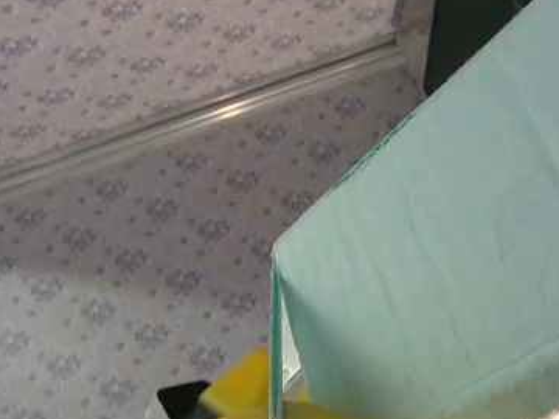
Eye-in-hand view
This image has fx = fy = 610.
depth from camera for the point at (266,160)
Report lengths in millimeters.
928 millimeters

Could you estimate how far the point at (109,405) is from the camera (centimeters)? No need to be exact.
82 centimeters

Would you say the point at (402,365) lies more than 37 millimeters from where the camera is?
Yes

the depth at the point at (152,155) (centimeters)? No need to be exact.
94 centimeters

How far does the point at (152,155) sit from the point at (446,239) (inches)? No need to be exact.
35 inches

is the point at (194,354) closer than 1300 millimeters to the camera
Yes

